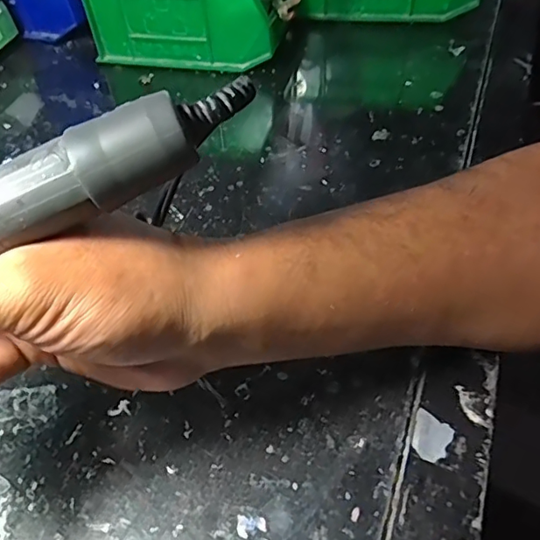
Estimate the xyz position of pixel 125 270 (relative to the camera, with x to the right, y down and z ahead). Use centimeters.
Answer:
(-4.6, 0.0, 17.2)

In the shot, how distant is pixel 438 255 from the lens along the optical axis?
21.8 cm

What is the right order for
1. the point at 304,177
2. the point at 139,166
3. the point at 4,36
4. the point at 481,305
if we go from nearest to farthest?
1. the point at 139,166
2. the point at 481,305
3. the point at 304,177
4. the point at 4,36

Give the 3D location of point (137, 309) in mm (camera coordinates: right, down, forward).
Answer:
(-42, 12, 172)

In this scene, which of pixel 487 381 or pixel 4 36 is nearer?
pixel 487 381

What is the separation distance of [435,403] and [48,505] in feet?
0.573

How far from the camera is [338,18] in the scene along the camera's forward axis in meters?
0.499

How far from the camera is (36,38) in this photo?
51.5cm

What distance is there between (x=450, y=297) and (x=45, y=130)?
340 millimetres

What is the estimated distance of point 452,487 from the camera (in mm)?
232

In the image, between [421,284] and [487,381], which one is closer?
[421,284]

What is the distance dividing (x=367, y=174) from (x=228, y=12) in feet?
0.598

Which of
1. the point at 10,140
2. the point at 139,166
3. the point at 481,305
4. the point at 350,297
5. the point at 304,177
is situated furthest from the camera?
the point at 10,140

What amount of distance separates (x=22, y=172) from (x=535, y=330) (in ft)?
0.713

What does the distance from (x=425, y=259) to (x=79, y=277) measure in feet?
0.427

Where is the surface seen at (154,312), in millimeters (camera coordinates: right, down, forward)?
(-38, 14, 175)

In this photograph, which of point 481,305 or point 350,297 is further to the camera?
point 481,305

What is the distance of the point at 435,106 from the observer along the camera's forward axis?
1.331 feet

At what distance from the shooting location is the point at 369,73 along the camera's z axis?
1.697 ft

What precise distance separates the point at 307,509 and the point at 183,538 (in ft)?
0.168

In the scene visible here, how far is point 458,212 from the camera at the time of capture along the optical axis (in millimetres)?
225

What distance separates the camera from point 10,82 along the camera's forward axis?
47.4 cm

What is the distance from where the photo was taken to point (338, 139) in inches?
15.14
